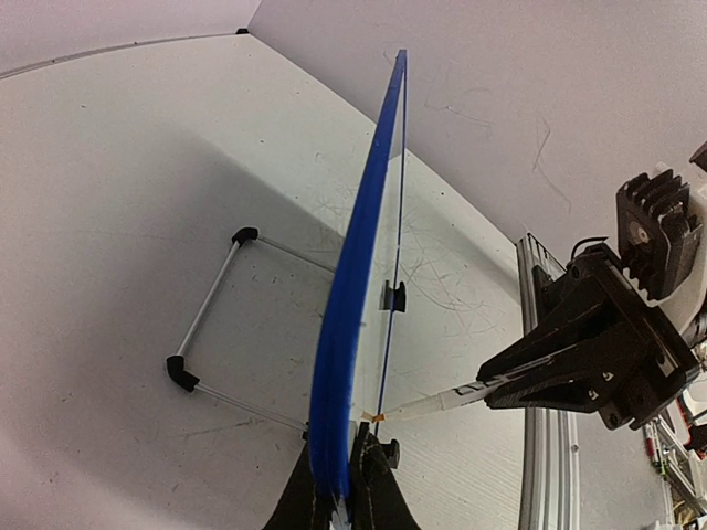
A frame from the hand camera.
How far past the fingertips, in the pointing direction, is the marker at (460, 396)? 2.4 inches
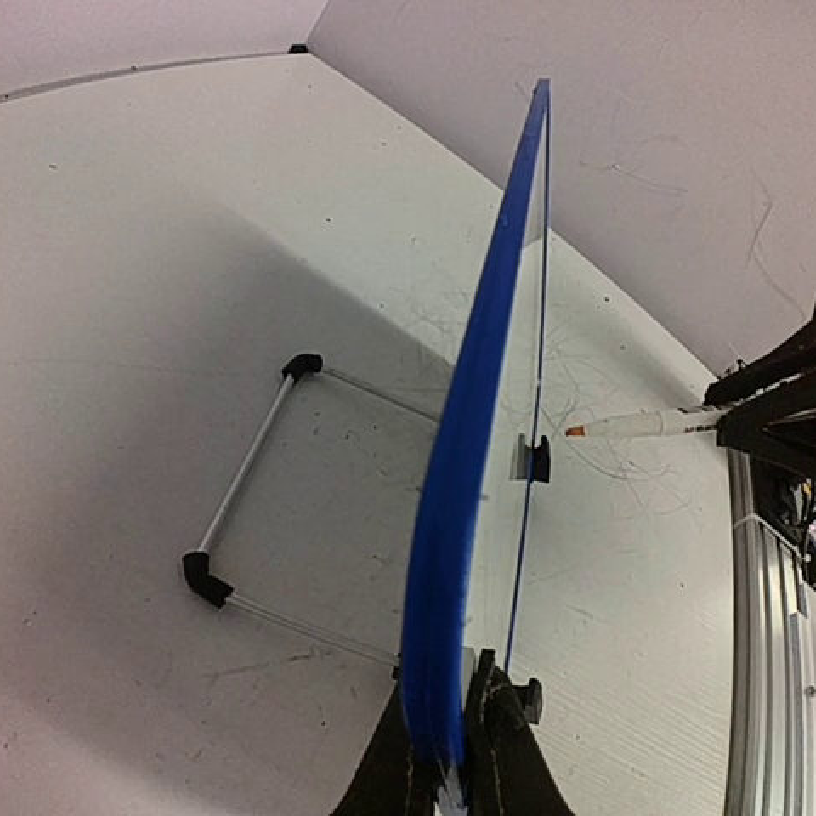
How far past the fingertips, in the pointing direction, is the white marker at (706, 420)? 4.6 inches
